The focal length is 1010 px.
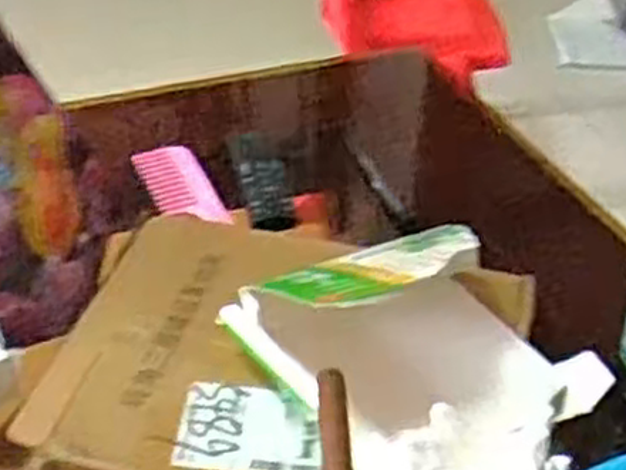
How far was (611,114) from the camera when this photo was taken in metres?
2.25

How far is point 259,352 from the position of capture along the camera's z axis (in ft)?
2.17

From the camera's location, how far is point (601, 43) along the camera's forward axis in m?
2.40

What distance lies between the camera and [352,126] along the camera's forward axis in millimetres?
1159

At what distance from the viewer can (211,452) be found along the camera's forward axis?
24.74 inches

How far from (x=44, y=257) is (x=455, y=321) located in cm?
30.9

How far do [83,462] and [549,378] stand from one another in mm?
307

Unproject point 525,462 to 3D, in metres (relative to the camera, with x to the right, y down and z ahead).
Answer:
(0.120, 0.129, 0.571)

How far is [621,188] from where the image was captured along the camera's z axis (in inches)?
89.01

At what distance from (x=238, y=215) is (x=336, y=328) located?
0.20 metres

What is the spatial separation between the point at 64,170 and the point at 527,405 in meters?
0.39

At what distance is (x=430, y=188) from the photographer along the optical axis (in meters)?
1.14

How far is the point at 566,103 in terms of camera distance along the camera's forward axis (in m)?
2.28

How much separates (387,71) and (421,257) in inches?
19.62

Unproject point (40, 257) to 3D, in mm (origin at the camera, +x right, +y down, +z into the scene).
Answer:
(-205, 17, 752)

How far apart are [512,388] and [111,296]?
0.30 metres

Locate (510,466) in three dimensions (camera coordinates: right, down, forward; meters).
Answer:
(0.112, 0.132, 0.574)

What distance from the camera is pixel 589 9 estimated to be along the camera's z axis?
249.9 centimetres
